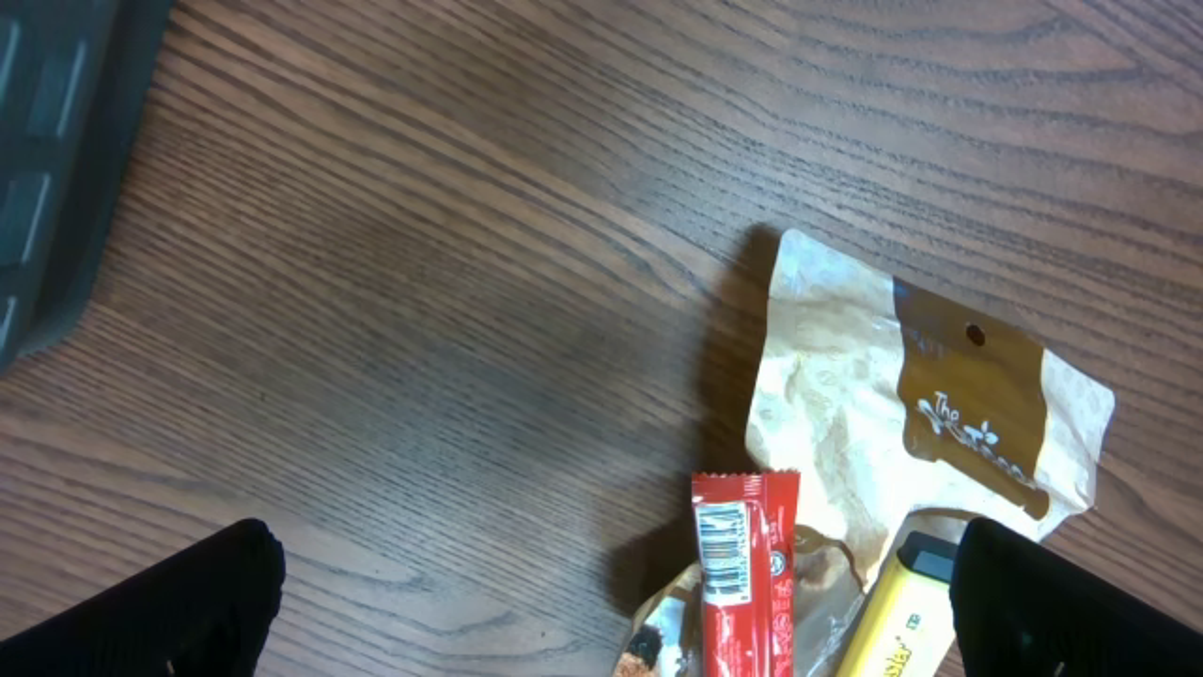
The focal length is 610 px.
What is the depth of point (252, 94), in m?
0.199
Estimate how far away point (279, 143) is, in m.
0.203
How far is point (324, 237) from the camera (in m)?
0.210
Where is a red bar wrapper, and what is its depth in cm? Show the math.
Position in the image: (745, 504)
Edge pixels: (703, 574), (792, 574)
Apparent size = 792 - 703 = 89 px
Real size: about 2.8 cm
Depth = focal length * real size / apparent size = 610 * 2.8 / 89 = 19.2 cm
